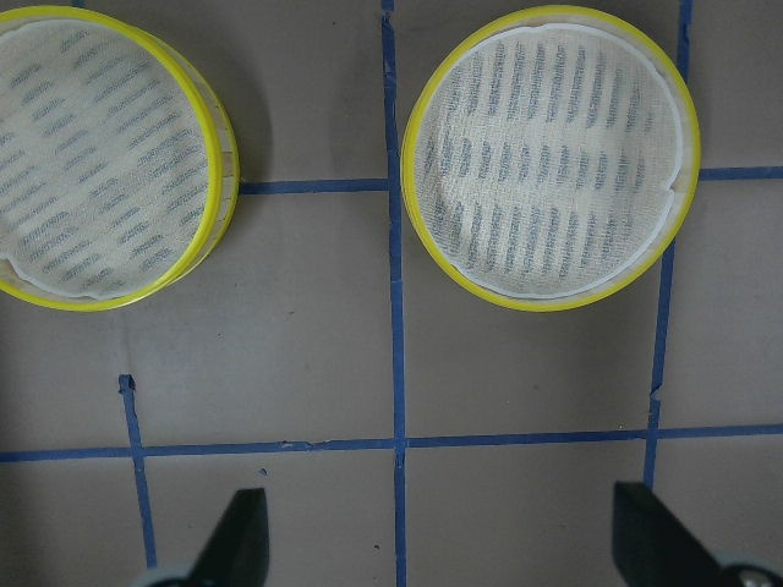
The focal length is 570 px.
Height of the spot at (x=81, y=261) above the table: 38 mm
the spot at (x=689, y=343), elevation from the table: 0 mm
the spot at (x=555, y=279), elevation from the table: 24 mm
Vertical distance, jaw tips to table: 343 mm
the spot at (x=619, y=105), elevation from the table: 25 mm
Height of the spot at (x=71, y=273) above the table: 42 mm
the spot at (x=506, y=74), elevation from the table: 26 mm
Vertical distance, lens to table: 485 mm
